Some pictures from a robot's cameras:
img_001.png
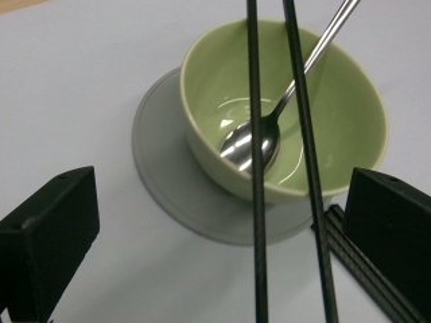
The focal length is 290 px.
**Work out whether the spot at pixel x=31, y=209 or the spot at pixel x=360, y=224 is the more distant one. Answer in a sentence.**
Of the spot at pixel x=31, y=209 and the spot at pixel x=360, y=224, the more distant from the viewpoint is the spot at pixel x=360, y=224.

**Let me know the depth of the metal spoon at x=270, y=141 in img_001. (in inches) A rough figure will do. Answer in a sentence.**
The scene depth at the metal spoon at x=270, y=141 in img_001 is 7 inches.

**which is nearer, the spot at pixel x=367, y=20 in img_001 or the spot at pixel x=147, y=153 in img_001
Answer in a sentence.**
Between the spot at pixel x=367, y=20 in img_001 and the spot at pixel x=147, y=153 in img_001, the one closer to the camera is the spot at pixel x=147, y=153 in img_001.

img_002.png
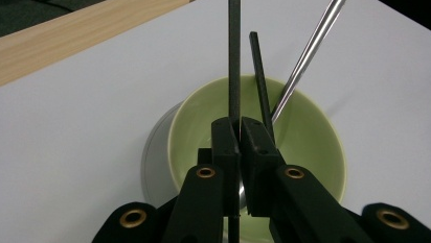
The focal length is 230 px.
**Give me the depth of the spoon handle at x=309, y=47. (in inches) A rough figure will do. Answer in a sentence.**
The camera's distance to the spoon handle at x=309, y=47 comes out to 7 inches.

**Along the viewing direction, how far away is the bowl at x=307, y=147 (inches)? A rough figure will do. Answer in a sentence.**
The depth of the bowl at x=307, y=147 is 7 inches.

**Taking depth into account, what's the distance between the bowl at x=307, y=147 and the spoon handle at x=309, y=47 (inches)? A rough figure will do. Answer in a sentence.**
The estimated distance from the spoon handle at x=309, y=47 to the bowl at x=307, y=147 is 3 inches.

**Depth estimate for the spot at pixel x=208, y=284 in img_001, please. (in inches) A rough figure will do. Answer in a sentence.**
Seen from the camera, the spot at pixel x=208, y=284 in img_001 lies at a depth of 7 inches.

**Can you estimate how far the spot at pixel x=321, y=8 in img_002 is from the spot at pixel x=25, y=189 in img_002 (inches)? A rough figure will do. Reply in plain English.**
Straight-line distance, the spot at pixel x=25, y=189 in img_002 to the spot at pixel x=321, y=8 in img_002: 17 inches.

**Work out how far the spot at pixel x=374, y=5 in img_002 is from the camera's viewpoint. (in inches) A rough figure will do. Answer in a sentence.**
The picture puts the spot at pixel x=374, y=5 in img_002 at a depth of 15 inches.

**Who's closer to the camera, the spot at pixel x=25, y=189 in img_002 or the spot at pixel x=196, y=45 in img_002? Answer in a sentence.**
Of the two, the spot at pixel x=25, y=189 in img_002 and the spot at pixel x=196, y=45 in img_002, the one nearest the camera is the spot at pixel x=25, y=189 in img_002.

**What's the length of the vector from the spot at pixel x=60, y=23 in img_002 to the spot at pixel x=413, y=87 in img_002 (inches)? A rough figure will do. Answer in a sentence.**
The real-world distance between the spot at pixel x=60, y=23 in img_002 and the spot at pixel x=413, y=87 in img_002 is approximately 19 inches.

